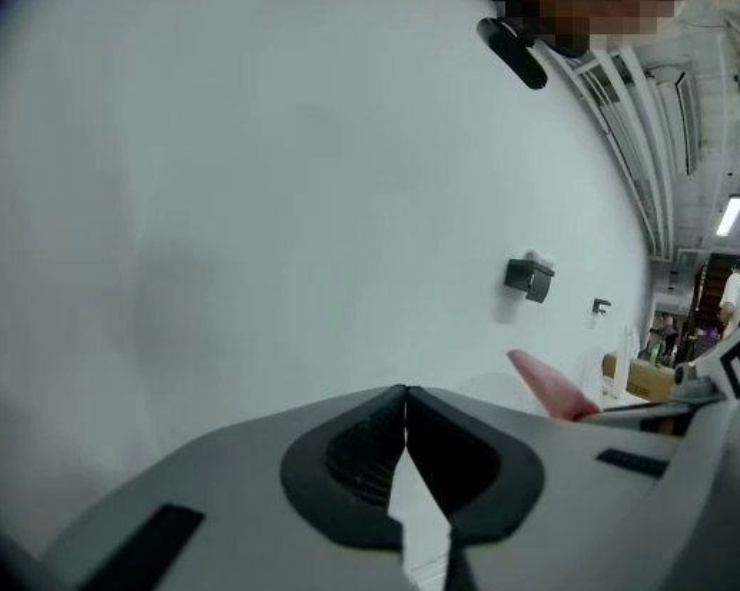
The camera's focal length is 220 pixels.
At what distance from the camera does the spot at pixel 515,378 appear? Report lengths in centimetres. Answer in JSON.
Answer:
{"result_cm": 82.0}
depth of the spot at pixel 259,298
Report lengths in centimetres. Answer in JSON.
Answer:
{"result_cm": 47.5}
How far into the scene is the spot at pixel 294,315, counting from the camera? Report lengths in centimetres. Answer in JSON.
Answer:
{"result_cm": 50.4}
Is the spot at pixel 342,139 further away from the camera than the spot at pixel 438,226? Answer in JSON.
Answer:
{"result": false}
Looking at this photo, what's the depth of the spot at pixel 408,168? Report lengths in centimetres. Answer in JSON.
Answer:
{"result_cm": 52.0}
